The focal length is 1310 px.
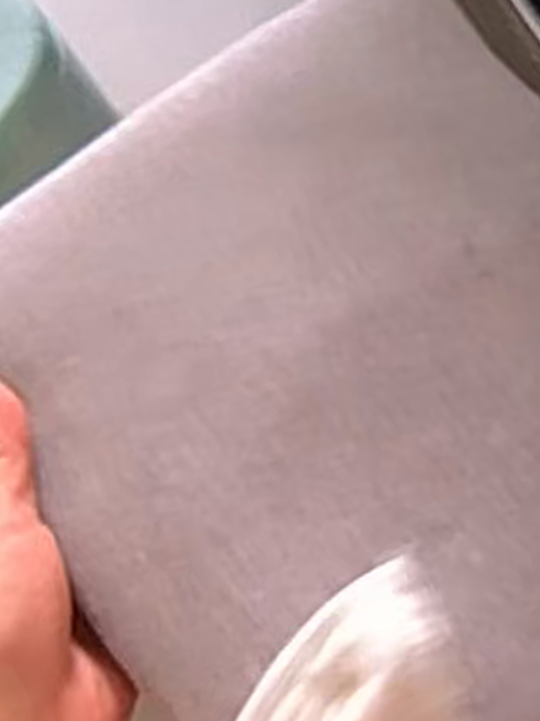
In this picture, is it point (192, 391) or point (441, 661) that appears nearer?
point (441, 661)

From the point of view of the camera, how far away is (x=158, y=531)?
0.483 metres

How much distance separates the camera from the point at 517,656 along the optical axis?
46.1 cm

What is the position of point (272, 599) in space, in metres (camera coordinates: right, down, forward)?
(0.002, 0.082, 0.472)

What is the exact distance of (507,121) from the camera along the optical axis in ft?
1.712

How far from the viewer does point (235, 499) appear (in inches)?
19.08

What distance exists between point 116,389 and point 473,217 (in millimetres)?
152

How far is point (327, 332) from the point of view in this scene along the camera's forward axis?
50.2 cm

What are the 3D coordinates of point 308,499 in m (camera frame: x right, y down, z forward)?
(0.014, 0.049, 0.484)

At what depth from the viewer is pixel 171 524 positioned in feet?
1.584

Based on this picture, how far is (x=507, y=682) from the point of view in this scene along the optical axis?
0.460m

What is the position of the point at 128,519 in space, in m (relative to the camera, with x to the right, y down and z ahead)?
(-0.050, 0.056, 0.486)

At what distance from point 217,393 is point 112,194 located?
0.305ft

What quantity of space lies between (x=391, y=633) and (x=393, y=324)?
11.8 centimetres

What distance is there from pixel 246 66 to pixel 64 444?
0.171 metres

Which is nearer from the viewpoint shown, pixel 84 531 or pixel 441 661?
pixel 441 661

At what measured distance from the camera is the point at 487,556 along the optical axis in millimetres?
472

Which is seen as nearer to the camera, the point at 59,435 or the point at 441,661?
the point at 441,661

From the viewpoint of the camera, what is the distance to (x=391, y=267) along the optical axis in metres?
0.507

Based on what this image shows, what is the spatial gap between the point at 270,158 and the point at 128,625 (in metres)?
0.184

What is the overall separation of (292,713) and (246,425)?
0.330ft
